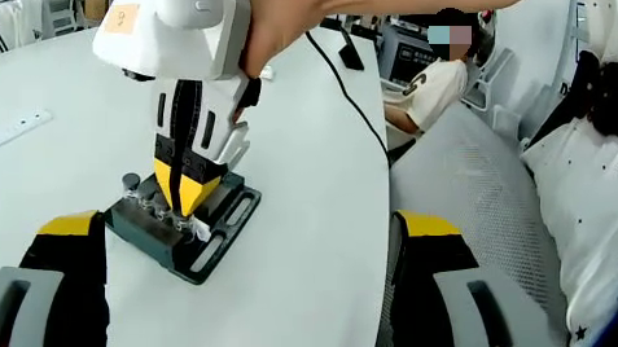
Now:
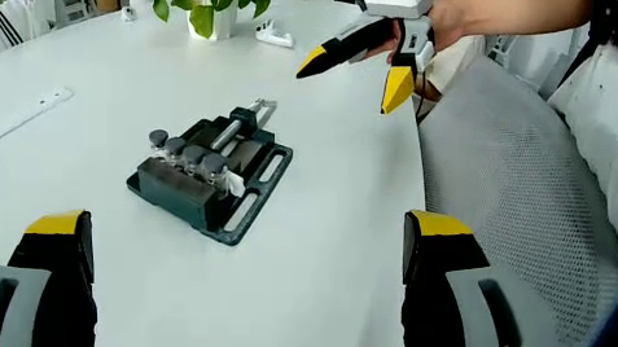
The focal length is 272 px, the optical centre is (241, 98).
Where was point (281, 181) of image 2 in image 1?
[248, 224]
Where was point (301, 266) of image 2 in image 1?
[261, 306]
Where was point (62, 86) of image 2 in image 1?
[43, 107]
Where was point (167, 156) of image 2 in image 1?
[139, 199]
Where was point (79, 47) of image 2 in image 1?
[62, 63]
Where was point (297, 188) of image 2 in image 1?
[263, 231]
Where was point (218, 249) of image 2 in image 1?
[185, 286]
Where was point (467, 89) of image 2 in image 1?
[441, 135]
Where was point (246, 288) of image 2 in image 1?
[210, 324]
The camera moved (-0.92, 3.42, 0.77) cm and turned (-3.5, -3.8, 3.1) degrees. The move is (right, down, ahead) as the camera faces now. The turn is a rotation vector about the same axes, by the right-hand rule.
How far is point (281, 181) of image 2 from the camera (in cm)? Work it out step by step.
Match in image 1: (248, 224)
Lens distortion: too large to triangulate
Depth ≈ 28.6 cm
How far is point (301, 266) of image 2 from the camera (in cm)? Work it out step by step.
Match in image 1: (261, 306)
Lens distortion: too large to triangulate
Depth ≈ 19.5 cm
